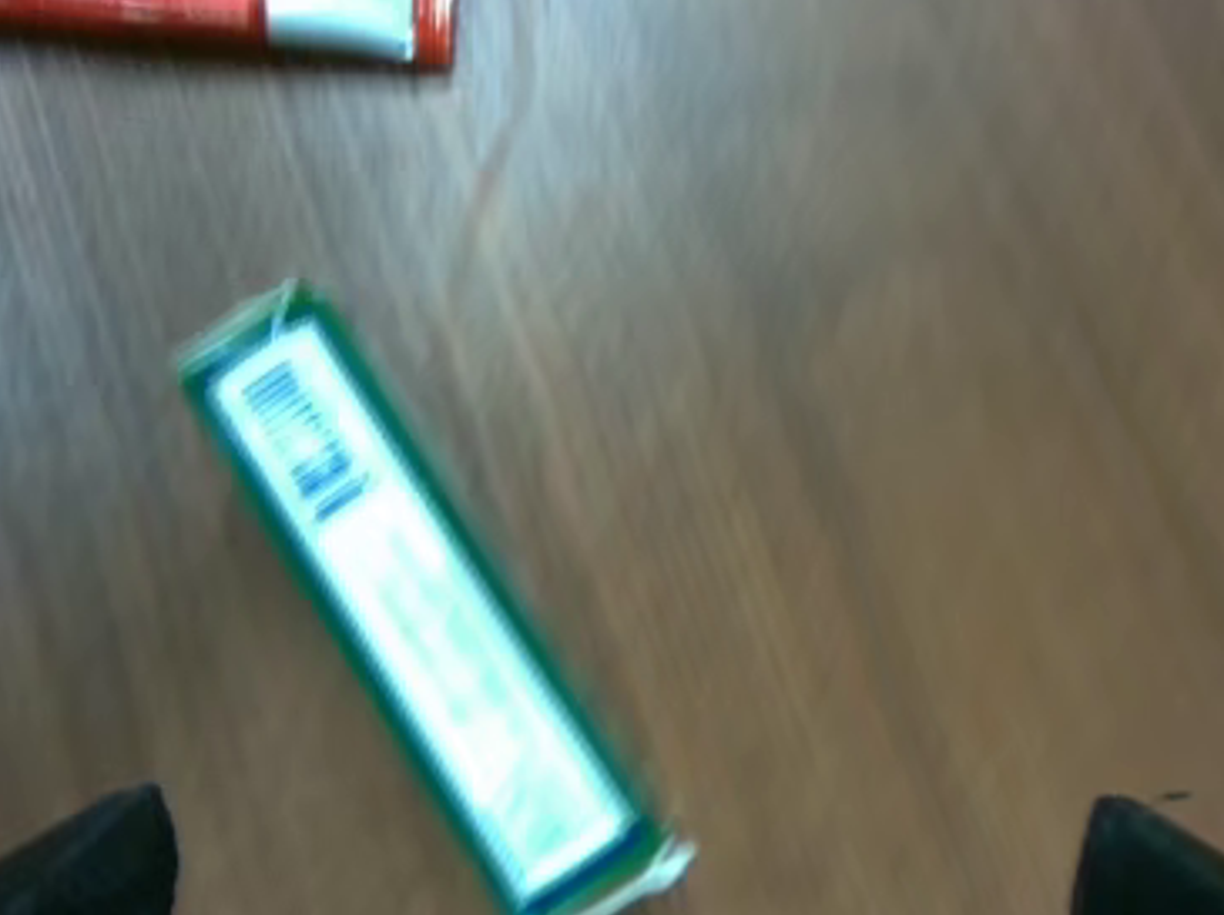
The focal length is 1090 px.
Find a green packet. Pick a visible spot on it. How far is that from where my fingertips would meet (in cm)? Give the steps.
Where the fingertips would meet: at (621, 849), depth ≈ 9.5 cm
Green packet: at (571, 842), depth ≈ 14.3 cm
Forward = object depth - fingertip depth = 14.3 - 9.5 = 4.8 cm
Right of the fingertips ≈ -0.7 cm
Down from the fingertips ≈ 1.7 cm
Distance = √(forward² + right² + down²) = √(4.8² + (-0.7)² + 1.7²) = 5.1 cm
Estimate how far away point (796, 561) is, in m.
0.188
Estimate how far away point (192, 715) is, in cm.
17.6
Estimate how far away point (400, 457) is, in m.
0.150
